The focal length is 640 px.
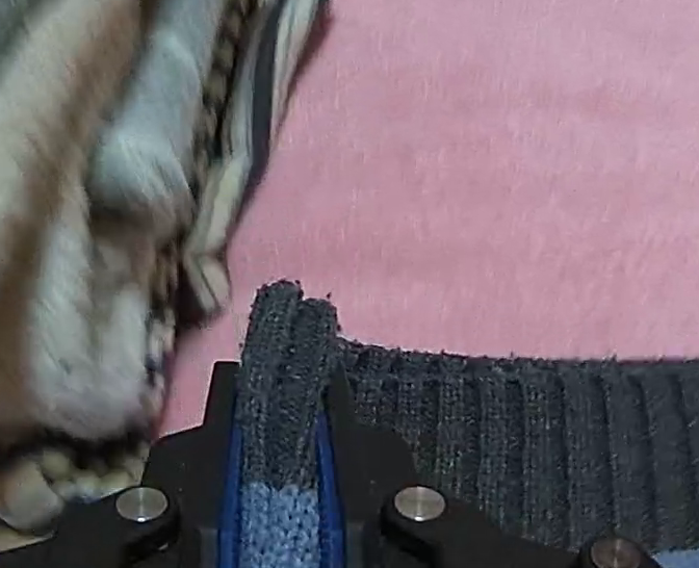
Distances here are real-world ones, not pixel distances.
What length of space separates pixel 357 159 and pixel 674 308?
108 millimetres

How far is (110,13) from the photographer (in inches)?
4.98

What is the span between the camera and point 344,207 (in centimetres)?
19.1

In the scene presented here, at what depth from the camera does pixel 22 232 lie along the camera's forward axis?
0.102 metres

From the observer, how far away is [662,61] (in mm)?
214

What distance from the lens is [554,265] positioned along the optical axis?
166 mm

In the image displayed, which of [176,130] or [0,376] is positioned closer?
[0,376]

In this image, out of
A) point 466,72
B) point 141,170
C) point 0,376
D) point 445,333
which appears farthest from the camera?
point 466,72

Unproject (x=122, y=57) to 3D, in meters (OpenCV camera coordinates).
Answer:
(-0.054, -0.054, 0.140)

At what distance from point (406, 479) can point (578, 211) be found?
0.378 ft

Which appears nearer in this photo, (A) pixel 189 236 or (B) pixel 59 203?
(B) pixel 59 203

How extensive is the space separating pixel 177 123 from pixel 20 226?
0.194 ft

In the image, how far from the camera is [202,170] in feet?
0.616

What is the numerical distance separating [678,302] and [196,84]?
0.140 meters

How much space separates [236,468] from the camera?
0.294ft

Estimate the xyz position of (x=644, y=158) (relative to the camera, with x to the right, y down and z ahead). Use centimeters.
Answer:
(9.4, -3.7, 18.5)

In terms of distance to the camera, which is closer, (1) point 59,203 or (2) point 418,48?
(1) point 59,203

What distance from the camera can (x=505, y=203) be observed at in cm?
18.2

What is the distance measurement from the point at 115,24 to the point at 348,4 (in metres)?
0.154

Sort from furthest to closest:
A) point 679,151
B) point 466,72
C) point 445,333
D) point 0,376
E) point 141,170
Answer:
1. point 466,72
2. point 679,151
3. point 445,333
4. point 141,170
5. point 0,376

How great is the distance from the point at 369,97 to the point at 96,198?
0.402 feet

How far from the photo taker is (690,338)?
0.474 ft

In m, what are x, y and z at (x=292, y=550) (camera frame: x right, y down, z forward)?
(-0.007, 0.040, 0.090)
